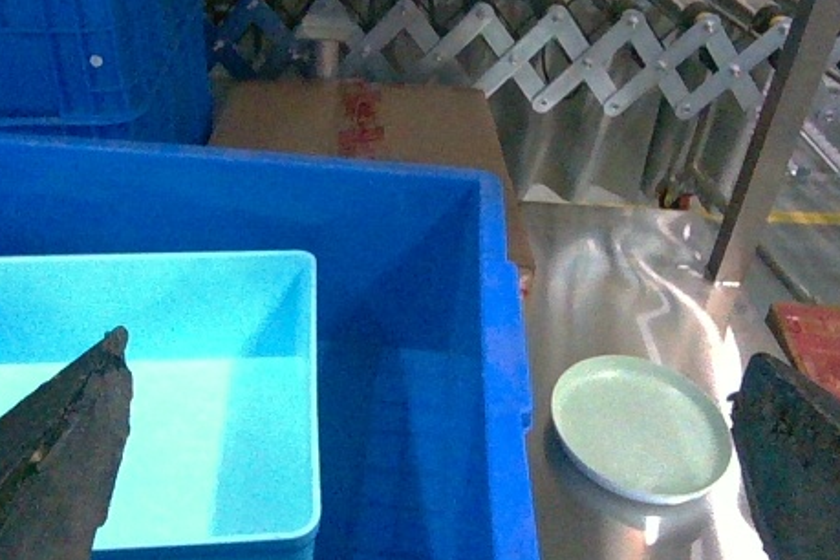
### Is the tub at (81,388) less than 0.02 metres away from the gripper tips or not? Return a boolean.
false

